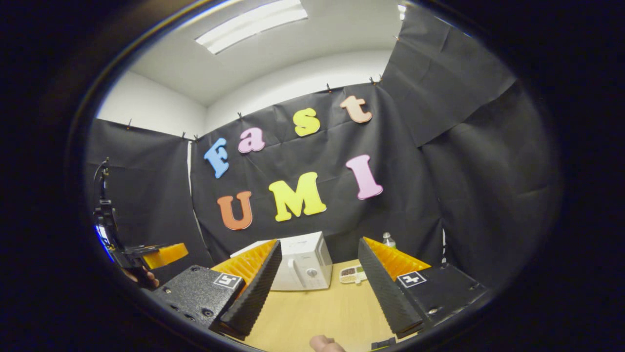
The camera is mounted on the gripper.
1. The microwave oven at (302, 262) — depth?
Approx. 0.55 m
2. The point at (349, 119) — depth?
Approx. 1.09 m
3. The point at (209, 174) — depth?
Approx. 1.17 m
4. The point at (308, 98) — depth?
Approx. 1.18 m
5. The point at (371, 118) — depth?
Approx. 1.05 m
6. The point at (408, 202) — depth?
Approx. 0.92 m
